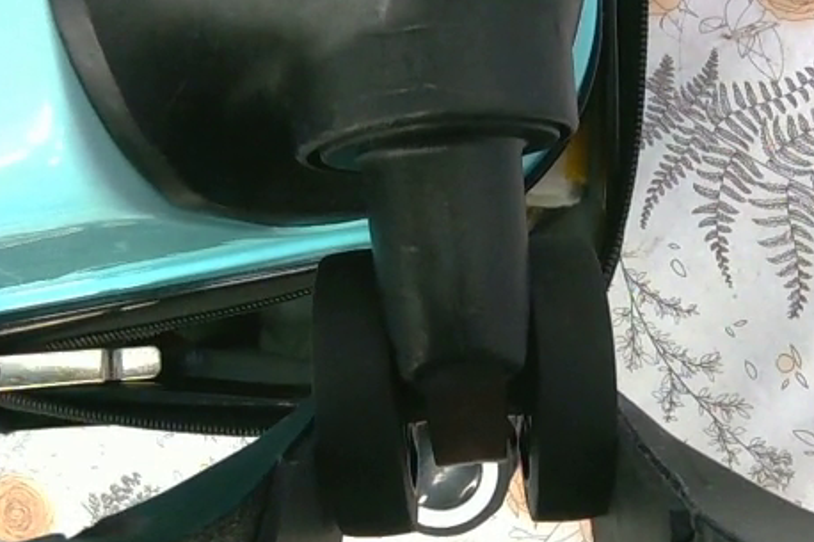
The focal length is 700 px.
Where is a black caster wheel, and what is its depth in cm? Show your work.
Position in the image: (367, 457)
Edges: (334, 257), (377, 536)
Apparent size = √((377 - 334)² + (536 - 257)²) = 282 px
Real size ≈ 4.8 cm
Depth = focal length × real size / apparent size = 700 × 4.8 / 282 = 11.9 cm
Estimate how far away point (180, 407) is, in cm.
20.2
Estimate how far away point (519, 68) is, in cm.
9.3
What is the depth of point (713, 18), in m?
0.284
